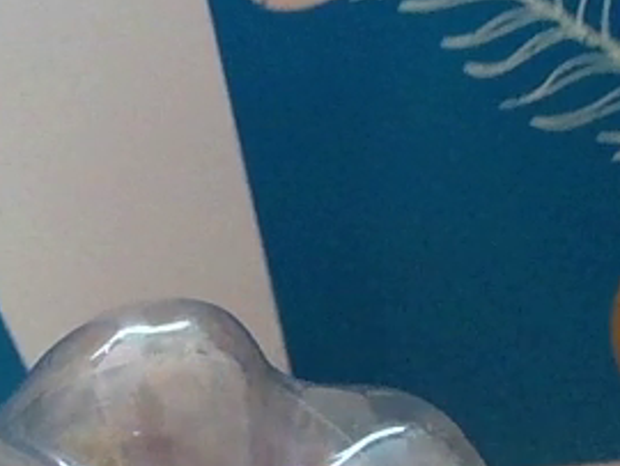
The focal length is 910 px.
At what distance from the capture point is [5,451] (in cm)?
8.3

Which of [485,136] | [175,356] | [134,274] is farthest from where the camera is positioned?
[134,274]

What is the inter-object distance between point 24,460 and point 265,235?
11.55 inches

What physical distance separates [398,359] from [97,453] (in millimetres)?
352

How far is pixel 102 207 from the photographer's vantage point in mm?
360

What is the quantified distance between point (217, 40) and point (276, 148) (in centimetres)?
5.1

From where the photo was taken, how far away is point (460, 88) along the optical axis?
1.113 feet

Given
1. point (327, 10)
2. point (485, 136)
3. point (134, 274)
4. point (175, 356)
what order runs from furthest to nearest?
1. point (134, 274)
2. point (485, 136)
3. point (327, 10)
4. point (175, 356)

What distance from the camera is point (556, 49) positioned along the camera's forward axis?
13.09 inches

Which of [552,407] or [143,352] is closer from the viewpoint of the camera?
[143,352]

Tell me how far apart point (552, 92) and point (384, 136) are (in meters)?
0.06

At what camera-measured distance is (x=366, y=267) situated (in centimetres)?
38.9

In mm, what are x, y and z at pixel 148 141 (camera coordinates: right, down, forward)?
(-62, -35, 342)

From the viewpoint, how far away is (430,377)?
0.44 m

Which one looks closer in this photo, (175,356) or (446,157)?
(175,356)

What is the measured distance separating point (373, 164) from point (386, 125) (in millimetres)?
18

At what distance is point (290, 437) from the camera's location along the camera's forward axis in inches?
3.33

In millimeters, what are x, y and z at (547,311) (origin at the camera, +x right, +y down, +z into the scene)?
(103, 34, 414)

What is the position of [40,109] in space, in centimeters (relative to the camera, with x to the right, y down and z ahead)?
(-10.1, -4.7, 32.9)

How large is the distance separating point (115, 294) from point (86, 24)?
129 mm

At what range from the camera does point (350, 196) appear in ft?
1.20

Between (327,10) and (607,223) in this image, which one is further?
(607,223)

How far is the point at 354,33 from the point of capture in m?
0.32
